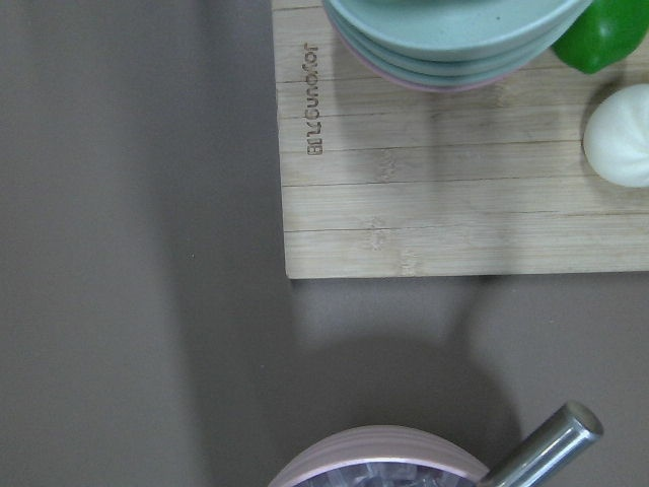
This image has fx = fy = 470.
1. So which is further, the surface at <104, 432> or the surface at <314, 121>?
surface at <104, 432>
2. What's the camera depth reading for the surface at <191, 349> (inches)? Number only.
13.9
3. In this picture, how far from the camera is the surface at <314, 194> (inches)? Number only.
12.5
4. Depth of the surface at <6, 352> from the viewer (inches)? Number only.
14.4
